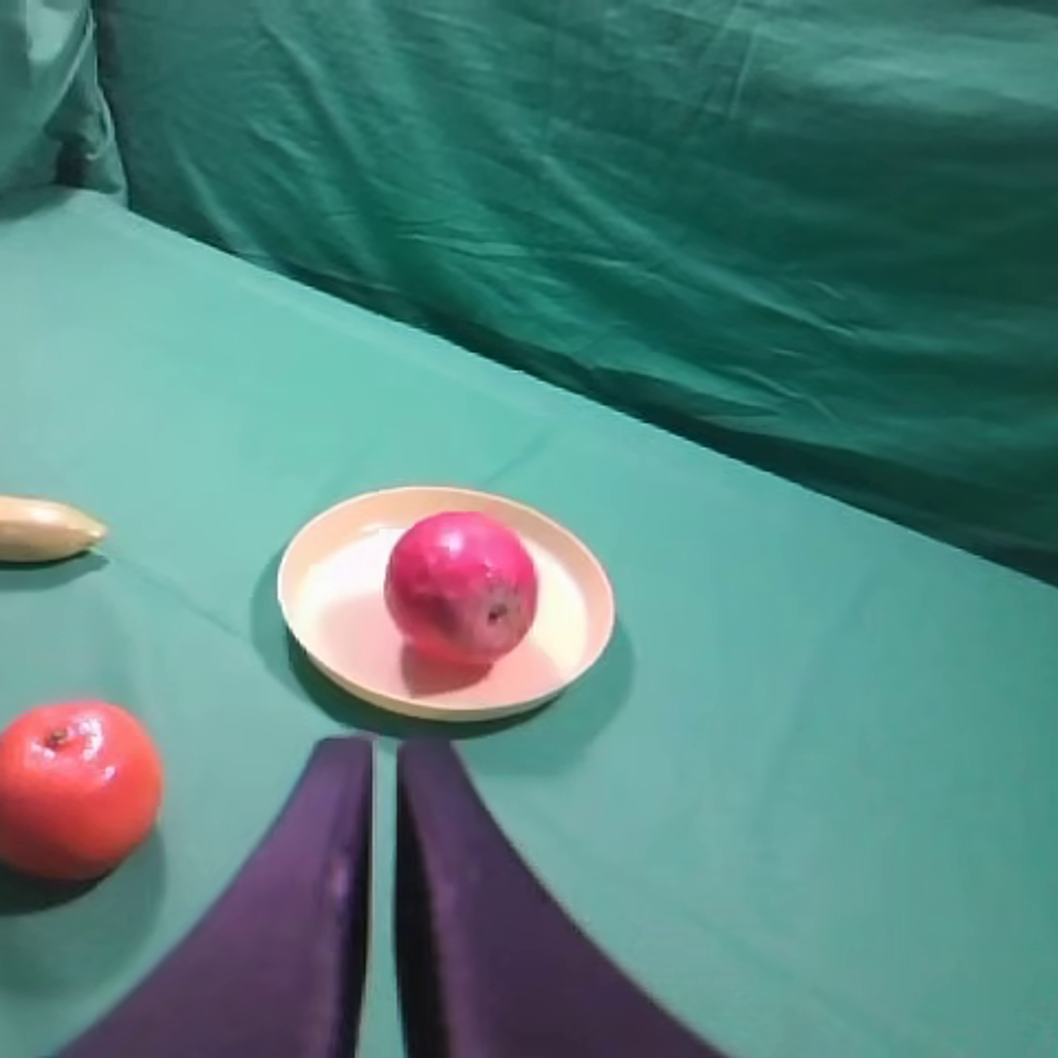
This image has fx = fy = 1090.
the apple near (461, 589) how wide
7.6 centimeters
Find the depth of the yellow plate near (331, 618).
59.9 centimeters
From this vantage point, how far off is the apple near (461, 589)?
52.7 centimeters
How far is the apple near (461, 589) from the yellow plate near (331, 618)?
10.0 centimeters
